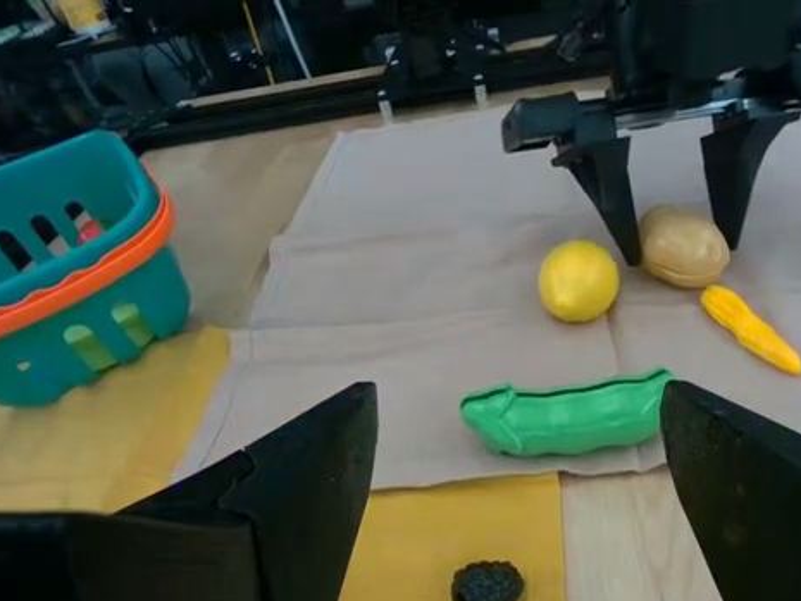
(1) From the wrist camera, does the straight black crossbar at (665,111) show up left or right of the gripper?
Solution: right
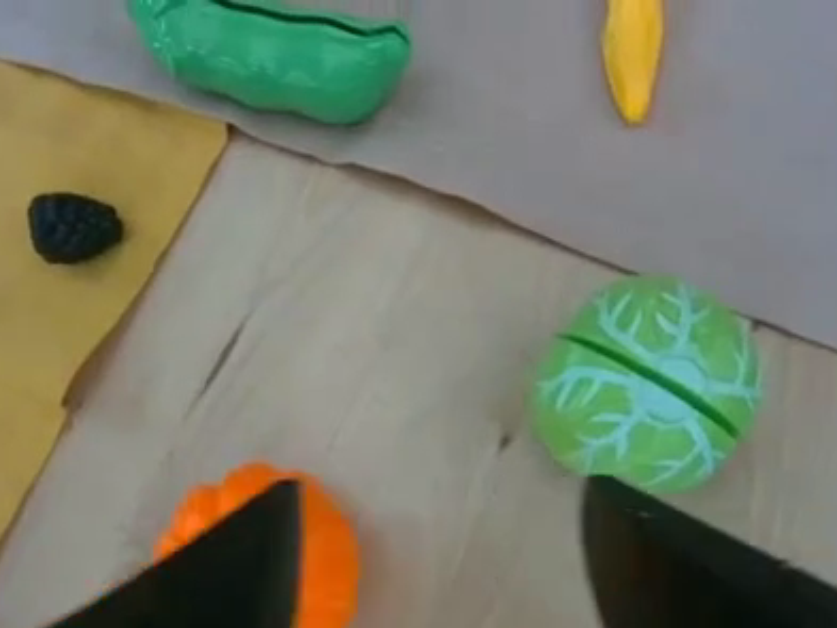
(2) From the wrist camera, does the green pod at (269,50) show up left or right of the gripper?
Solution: left
